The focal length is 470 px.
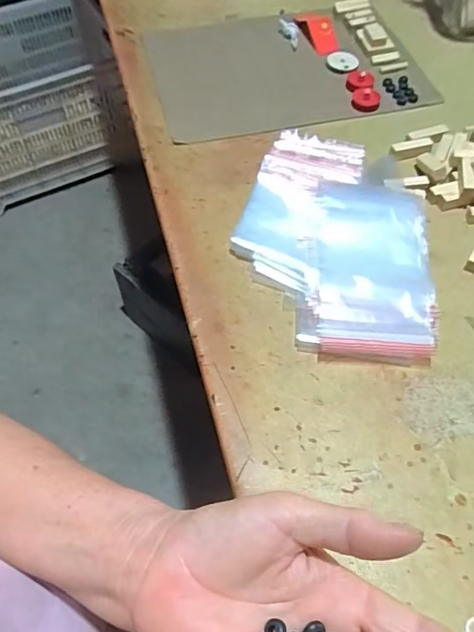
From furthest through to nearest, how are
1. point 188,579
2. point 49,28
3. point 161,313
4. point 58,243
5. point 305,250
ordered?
1. point 49,28
2. point 58,243
3. point 161,313
4. point 305,250
5. point 188,579

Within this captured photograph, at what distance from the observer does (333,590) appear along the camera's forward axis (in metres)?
0.188

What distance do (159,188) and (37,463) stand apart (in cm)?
28.2

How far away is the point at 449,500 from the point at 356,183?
0.279 m

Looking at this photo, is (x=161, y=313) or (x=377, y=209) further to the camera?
(x=161, y=313)

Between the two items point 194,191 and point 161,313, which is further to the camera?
point 161,313

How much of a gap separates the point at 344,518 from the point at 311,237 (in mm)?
262

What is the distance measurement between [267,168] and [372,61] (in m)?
0.230

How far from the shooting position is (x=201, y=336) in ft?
1.168

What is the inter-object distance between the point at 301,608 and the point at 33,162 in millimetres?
1548

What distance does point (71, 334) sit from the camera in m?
1.270

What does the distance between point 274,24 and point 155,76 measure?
165 millimetres

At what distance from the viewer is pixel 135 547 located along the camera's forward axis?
20.3 centimetres

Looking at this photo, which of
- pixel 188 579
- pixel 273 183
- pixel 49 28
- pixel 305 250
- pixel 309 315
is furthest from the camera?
pixel 49 28

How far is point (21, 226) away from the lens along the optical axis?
4.954 feet

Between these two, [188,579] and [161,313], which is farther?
[161,313]

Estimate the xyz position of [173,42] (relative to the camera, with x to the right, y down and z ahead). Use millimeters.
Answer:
(-74, -302, 612)

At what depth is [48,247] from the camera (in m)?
1.470

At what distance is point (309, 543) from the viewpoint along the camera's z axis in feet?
0.626

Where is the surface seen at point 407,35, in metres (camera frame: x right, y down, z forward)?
(0.206, -0.327, 0.655)

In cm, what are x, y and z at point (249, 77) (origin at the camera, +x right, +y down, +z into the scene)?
(1.4, -26.7, 61.8)

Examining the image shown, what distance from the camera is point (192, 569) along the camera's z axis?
18.7 cm

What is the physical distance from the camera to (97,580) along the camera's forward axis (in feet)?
0.672
